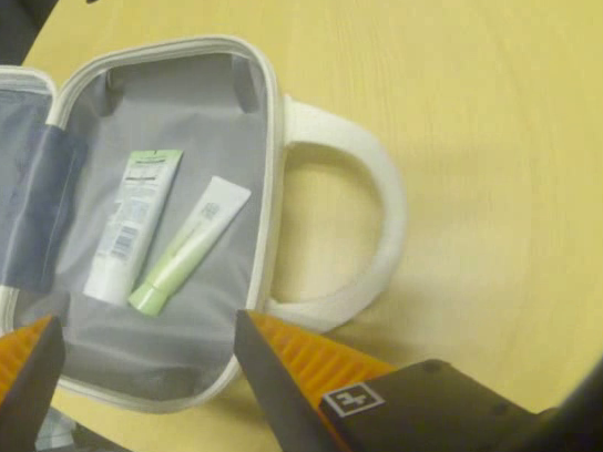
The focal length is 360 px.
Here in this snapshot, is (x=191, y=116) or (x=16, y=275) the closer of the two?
(x=16, y=275)

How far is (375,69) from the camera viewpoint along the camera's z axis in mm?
267

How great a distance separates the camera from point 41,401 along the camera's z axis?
8.7cm

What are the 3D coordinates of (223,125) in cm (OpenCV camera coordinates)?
(-6.2, -9.4, 27.7)

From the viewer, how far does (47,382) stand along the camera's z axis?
0.314 feet

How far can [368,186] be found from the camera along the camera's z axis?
252 mm

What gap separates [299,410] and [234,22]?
0.364 m

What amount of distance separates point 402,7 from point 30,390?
387mm

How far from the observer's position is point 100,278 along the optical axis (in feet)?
0.842

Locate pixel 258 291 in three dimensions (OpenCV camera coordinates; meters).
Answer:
(-0.020, 0.038, 0.182)

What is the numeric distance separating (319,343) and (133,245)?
0.640 ft

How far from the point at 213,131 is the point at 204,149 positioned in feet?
0.062

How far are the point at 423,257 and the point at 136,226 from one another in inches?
8.75

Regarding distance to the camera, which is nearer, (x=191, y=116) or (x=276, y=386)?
(x=276, y=386)

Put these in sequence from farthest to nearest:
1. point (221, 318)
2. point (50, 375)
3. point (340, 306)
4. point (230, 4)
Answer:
1. point (230, 4)
2. point (221, 318)
3. point (340, 306)
4. point (50, 375)

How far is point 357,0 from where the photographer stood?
278 millimetres

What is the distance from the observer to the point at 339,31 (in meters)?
0.277

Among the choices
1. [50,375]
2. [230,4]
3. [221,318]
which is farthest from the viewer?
[230,4]

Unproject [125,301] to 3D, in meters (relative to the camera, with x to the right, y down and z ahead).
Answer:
(-0.134, 0.074, 0.256)

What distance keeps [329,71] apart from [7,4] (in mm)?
1006

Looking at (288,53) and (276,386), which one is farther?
(288,53)

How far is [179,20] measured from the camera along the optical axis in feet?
1.047

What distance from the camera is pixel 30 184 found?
0.766 ft
